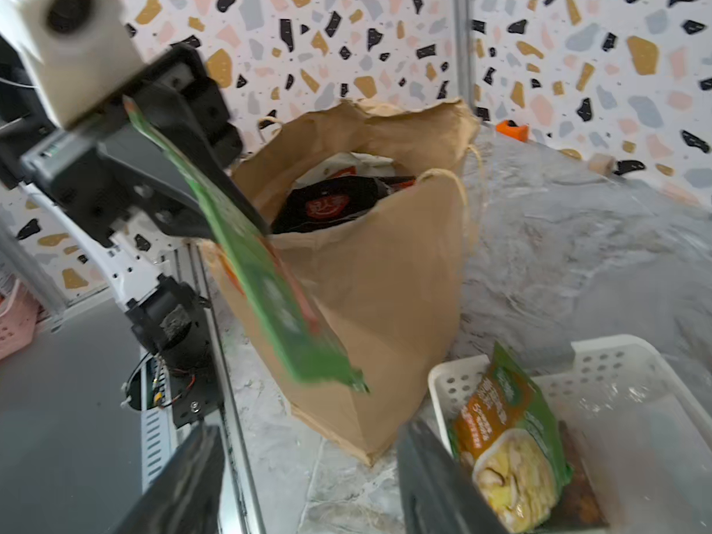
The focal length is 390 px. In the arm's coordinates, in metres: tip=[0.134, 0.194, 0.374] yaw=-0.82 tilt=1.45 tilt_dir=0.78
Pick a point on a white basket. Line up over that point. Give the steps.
White basket: pixel (620, 359)
Spot straight below the gripper: below the image
Error right in the image ~ 0.233 m
Error up in the image ~ 0.198 m
Image right, in the arm's axes = (cos(yaw), sin(yaw)) = (cos(-0.82), sin(-0.82)) = (0.682, -0.731)
Image up, in the arm's axes = (-sin(yaw), cos(yaw)) = (0.731, 0.682)
Move = error right * image right + error up * image up = 0.233 * (0.682, -0.731) + 0.198 * (0.731, 0.682) = (0.304, -0.035) m
New position = tip + move = (0.134, 0.194) + (0.304, -0.035) = (0.438, 0.159) m
Length of the move = sqrt(0.304**2 + (-0.035)**2) = 0.306 m
Lined up to begin with (within 0.02 m)? 0.306 >= 0.02, so no
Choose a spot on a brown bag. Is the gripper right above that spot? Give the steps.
Brown bag: pixel (379, 267)
Spot straight below the gripper: below the image
Error right in the image ~ 0.022 m
Error up in the image ~ 0.193 m
Image right, in the arm's axes = (cos(yaw), sin(yaw)) = (cos(-0.82), sin(-0.82)) = (0.682, -0.731)
Image up, in the arm's axes = (-sin(yaw), cos(yaw)) = (0.731, 0.682)
Move = error right * image right + error up * image up = 0.022 * (0.682, -0.731) + 0.193 * (0.731, 0.682) = (0.156, 0.116) m
New position = tip + move = (0.134, 0.194) + (0.156, 0.116) = (0.290, 0.310) m
Length of the move = sqrt(0.156**2 + 0.116**2) = 0.194 m
Lined up (within 0.02 m)? 0.194 >= 0.02, so no
